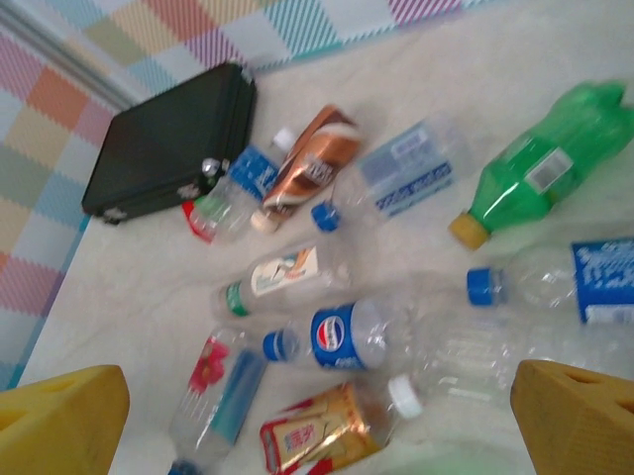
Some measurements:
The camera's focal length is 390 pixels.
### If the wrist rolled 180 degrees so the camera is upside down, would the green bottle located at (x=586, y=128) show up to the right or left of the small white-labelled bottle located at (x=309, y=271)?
Left

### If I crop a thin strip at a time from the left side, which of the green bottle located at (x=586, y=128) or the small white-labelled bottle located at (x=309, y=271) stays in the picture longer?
The green bottle

